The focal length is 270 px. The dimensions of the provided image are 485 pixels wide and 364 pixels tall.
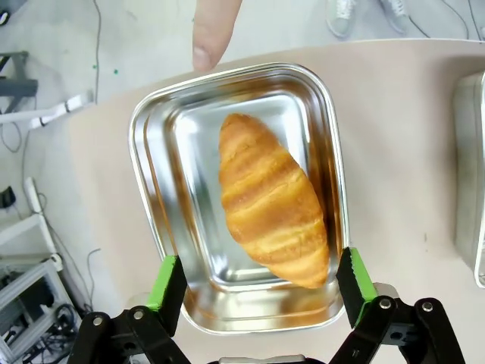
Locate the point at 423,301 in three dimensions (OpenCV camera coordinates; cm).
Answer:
(7.3, 4.7, 8.7)

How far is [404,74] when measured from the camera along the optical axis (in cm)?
17.7

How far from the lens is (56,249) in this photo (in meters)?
1.42

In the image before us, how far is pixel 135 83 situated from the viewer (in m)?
1.12

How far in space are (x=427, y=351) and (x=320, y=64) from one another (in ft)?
0.62

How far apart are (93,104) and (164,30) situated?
0.50 meters

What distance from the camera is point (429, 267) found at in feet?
0.71

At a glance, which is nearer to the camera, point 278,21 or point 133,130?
point 133,130

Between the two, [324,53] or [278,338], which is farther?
[278,338]

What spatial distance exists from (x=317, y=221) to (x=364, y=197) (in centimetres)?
6.2

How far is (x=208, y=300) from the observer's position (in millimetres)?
221

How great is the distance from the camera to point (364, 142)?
0.20 m

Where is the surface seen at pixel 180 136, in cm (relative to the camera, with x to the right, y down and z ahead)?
(-4.9, -3.9, 21.1)

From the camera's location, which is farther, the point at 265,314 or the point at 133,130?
the point at 265,314

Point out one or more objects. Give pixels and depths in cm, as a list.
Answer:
- bread [269, 201]: 17.4 cm

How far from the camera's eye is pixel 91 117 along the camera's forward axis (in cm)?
22.4

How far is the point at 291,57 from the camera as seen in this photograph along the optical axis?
0.19 m

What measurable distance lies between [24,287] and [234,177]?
1.51m
